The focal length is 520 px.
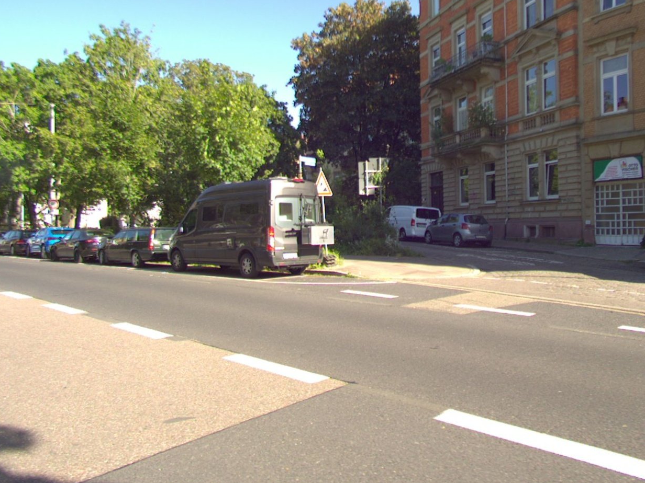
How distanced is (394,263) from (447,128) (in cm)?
1600

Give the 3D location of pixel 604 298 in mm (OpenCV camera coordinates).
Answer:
(4976, 984, 8862)

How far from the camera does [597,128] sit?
19270 mm

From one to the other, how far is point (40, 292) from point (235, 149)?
1019 cm

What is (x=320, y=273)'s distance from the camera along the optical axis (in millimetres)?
14639

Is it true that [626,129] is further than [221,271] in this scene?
Yes

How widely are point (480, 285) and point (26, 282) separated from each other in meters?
10.8

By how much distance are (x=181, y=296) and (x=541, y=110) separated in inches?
714

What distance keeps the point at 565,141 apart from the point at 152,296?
17508 millimetres

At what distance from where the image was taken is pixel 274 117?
30.9 meters

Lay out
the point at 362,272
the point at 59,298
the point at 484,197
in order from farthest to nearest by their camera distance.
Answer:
the point at 484,197 → the point at 362,272 → the point at 59,298

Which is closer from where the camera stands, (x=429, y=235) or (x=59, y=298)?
(x=59, y=298)

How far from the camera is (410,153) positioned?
141 ft

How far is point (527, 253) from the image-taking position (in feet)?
55.4

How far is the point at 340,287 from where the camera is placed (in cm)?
1116

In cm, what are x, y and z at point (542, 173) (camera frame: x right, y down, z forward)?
(964, -288, 2202)

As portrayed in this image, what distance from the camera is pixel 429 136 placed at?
3130cm

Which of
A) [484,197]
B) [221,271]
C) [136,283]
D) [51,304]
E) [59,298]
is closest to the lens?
[51,304]

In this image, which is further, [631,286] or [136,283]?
[136,283]

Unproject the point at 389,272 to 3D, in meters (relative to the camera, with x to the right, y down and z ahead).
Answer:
(1.79, 0.80, 13.83)

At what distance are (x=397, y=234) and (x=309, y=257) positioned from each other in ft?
18.4

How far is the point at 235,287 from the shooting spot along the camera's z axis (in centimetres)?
1152

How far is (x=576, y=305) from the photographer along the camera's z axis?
846cm
